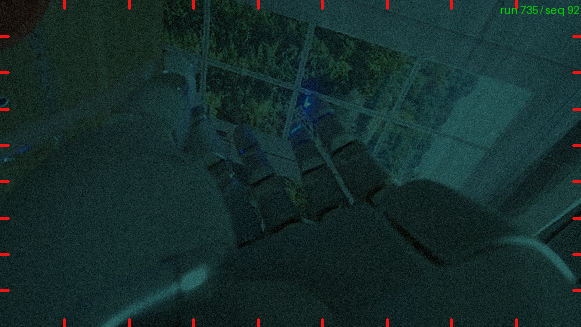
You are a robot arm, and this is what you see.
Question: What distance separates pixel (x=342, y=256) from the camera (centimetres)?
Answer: 6.8 cm

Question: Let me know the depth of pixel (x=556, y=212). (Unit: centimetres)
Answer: 56.8 cm

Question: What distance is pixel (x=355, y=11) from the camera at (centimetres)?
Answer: 46.3 cm

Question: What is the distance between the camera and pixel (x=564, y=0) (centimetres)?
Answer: 40.8 cm

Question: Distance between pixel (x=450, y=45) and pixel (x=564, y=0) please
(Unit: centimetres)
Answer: 14.4 cm

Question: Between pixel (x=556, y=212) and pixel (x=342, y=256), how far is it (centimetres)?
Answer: 72.4 cm

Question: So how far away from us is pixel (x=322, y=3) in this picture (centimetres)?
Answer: 46.5 cm

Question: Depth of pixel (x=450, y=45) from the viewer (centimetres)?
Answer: 46.4 cm

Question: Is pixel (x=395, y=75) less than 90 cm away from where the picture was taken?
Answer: yes

